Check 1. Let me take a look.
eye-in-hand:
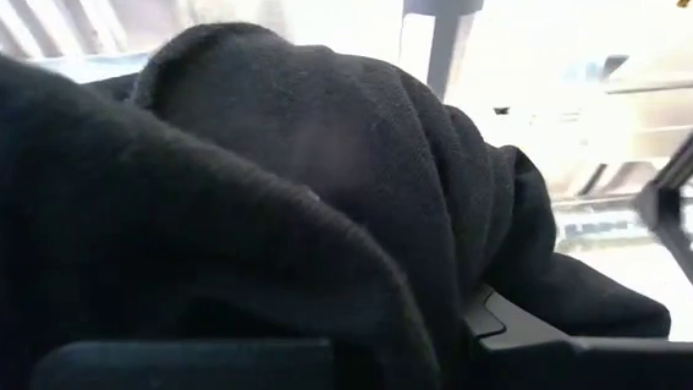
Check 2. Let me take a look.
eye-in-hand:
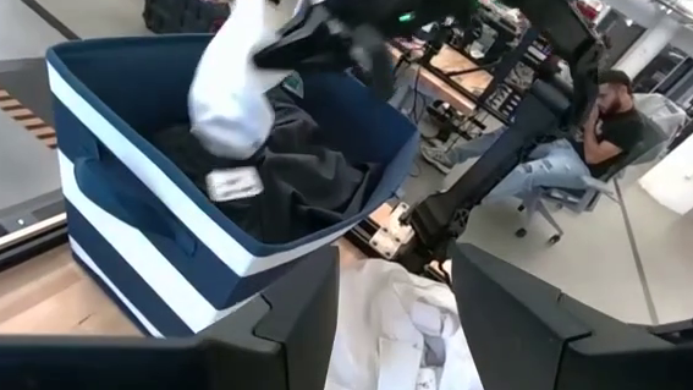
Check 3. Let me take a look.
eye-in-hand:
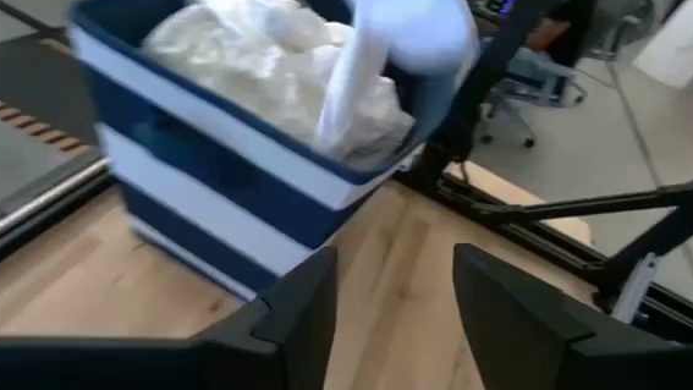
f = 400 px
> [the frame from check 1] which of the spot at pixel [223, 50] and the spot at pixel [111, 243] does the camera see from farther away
the spot at pixel [223, 50]
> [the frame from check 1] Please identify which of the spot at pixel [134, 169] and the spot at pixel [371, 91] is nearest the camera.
the spot at pixel [134, 169]
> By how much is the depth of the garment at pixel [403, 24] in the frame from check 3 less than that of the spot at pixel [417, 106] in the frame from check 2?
2.451 meters
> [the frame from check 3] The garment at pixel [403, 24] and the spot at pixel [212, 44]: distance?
0.177 meters
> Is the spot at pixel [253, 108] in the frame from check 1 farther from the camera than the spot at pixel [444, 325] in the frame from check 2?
no
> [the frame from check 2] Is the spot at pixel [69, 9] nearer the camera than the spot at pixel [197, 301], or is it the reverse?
the spot at pixel [197, 301]
